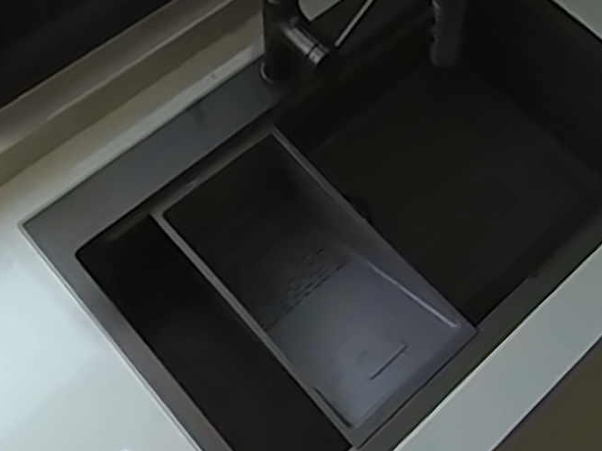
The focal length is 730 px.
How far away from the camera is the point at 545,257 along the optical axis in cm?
107.7

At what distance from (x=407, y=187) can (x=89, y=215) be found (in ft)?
1.50

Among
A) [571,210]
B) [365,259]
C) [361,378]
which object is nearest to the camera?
[361,378]

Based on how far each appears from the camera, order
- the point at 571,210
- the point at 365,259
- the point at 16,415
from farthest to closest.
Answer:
the point at 571,210
the point at 365,259
the point at 16,415

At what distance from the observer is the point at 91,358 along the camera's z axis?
31.44 inches

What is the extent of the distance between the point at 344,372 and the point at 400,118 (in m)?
0.36

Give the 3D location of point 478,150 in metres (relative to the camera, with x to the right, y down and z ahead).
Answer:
(0.247, -0.104, 1.009)

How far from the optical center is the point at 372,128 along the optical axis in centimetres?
103.0

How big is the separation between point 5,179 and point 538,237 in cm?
72.9

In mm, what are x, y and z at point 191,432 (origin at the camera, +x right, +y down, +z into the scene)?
(-115, 217, 773)

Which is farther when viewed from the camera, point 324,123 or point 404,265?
point 324,123

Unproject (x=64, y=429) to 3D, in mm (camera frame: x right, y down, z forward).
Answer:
(-248, 214, 773)

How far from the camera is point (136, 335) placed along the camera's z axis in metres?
0.81

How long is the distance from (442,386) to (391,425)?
75 millimetres

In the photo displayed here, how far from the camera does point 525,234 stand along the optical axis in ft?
3.49

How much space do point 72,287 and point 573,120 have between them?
2.380 feet

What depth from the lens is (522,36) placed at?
3.256ft

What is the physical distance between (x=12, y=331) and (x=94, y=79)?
12.55 inches

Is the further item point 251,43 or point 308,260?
point 308,260

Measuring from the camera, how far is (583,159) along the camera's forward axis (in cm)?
108.8

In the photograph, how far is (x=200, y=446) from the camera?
768 millimetres

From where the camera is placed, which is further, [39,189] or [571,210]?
[571,210]

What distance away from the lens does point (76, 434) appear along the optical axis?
77.2 centimetres
